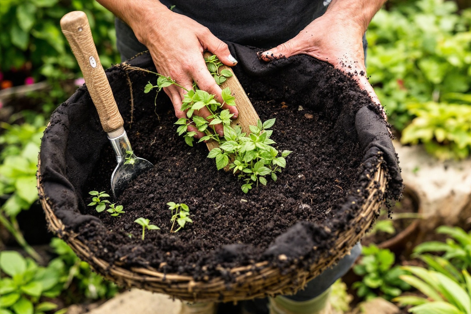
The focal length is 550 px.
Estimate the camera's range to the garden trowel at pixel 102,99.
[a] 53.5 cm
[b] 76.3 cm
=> [b]
